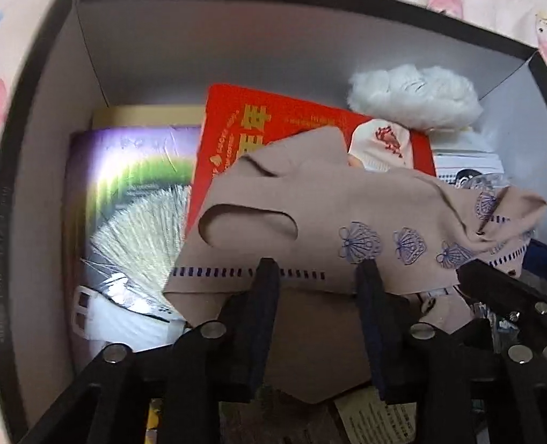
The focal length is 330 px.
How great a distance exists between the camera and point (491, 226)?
5.39 inches

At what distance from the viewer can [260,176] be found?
13.5 cm

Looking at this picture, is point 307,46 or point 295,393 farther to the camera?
point 307,46

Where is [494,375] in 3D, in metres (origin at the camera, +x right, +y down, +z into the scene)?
(0.053, 0.040, 0.062)

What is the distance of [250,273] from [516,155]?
215 millimetres

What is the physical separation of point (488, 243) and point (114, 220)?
0.174 metres

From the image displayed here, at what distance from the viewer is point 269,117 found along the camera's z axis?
0.161m

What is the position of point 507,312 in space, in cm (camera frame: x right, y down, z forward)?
(9.5, 4.2, 10.9)

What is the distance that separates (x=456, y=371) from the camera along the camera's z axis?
6.1 cm

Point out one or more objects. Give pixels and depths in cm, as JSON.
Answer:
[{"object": "red packet", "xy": [263, 125], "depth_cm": 15.9}, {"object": "black box", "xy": [48, 61], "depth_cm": 9.9}, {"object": "purple box", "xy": [129, 179], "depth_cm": 13.9}]

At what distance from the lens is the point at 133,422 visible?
63mm

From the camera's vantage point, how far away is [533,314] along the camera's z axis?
9.4 centimetres

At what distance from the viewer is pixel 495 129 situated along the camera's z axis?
21.5 centimetres

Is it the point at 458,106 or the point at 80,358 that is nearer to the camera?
the point at 80,358

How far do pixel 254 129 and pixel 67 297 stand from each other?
0.392ft

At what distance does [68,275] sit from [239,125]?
10.8cm

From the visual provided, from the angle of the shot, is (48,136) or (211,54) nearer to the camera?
(48,136)

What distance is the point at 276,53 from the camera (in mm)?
160
